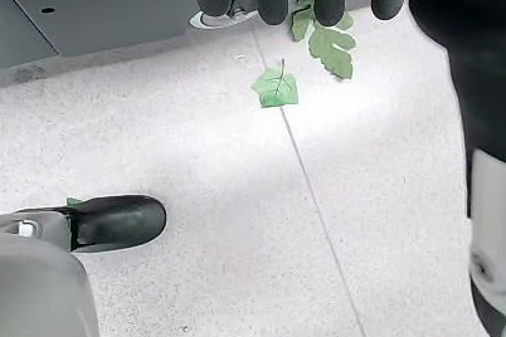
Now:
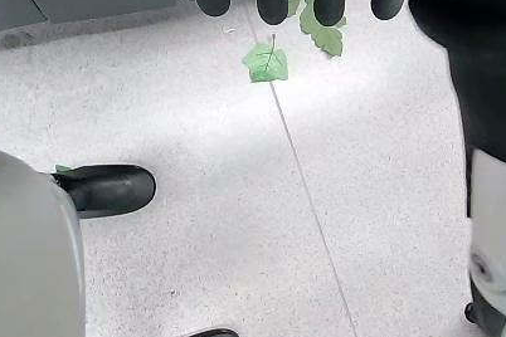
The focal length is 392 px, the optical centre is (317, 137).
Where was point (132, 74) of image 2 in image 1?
[143, 104]
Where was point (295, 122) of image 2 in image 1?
[306, 147]
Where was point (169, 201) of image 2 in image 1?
[180, 232]
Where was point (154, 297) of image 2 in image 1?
[165, 332]
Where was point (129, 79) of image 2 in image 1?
[139, 109]
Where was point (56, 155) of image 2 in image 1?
[66, 187]
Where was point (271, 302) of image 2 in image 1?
[286, 335]
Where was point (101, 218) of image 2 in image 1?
[111, 251]
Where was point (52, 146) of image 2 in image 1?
[62, 179]
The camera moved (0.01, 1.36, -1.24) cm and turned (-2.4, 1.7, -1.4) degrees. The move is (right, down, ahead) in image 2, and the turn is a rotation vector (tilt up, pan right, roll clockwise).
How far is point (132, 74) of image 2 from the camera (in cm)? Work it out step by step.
Same point in image 1: (143, 104)
Lens distortion: small
Without the rotation = (143, 104) rotated by (2.4, -1.7, 1.4) degrees = (129, 82)
Shift in y = 82 - 74 = 8 px, too small to triangulate
Estimated depth ≈ 60.5 cm
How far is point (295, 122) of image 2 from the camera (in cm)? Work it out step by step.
Same point in image 1: (306, 147)
Lens distortion: small
Without the rotation = (306, 147) rotated by (2.4, -1.7, 1.4) degrees = (294, 130)
Shift in y = 130 - 122 = 8 px, too small to triangulate
Estimated depth ≈ 68.4 cm
